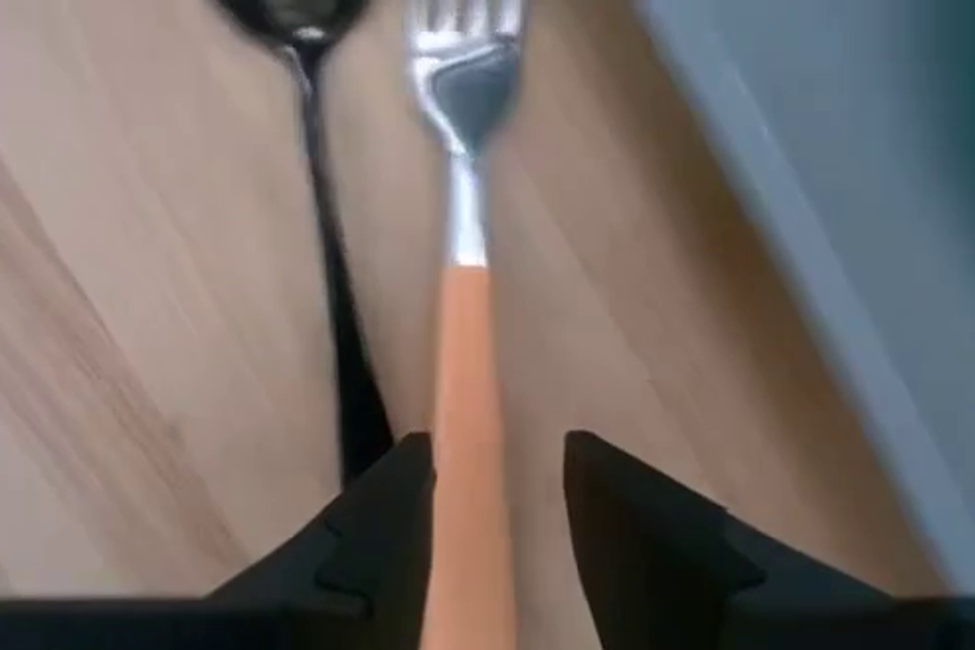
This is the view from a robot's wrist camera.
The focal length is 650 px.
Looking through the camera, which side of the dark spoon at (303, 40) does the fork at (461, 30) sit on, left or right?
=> right
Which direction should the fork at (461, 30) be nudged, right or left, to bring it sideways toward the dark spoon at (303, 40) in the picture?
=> left
